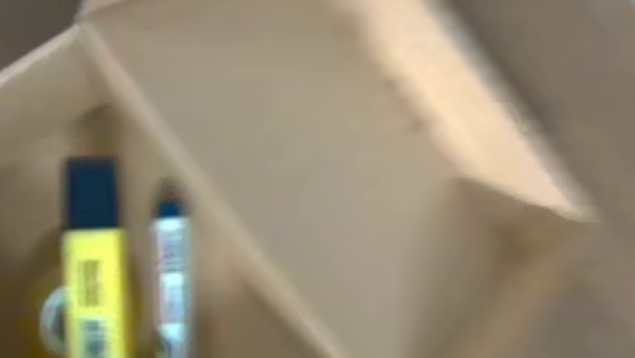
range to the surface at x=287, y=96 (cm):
30.7
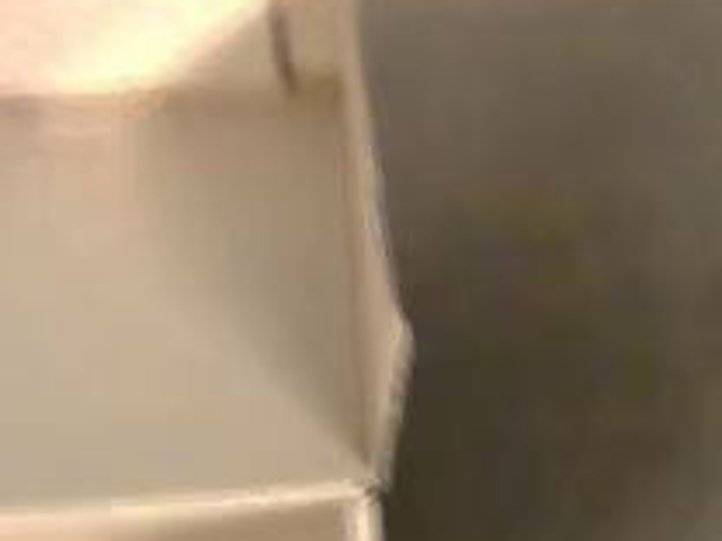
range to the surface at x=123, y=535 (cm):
32.0
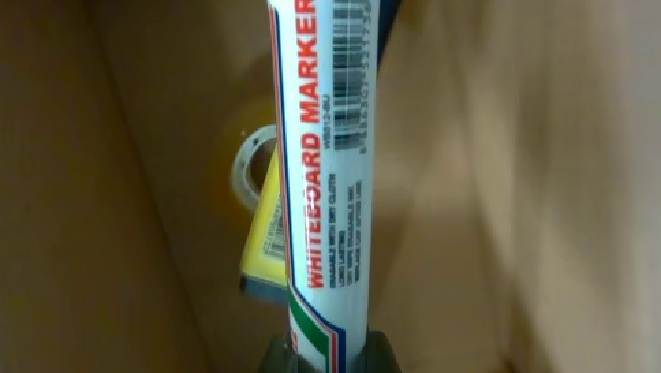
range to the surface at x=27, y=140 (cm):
11.8
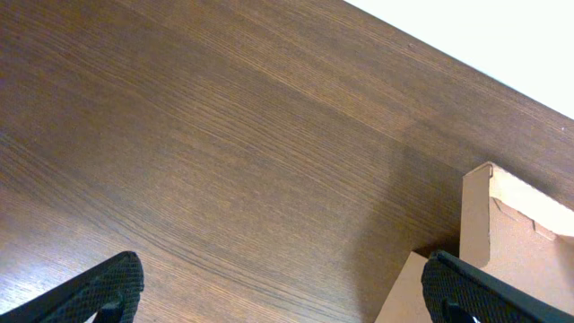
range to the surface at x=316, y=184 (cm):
39.4
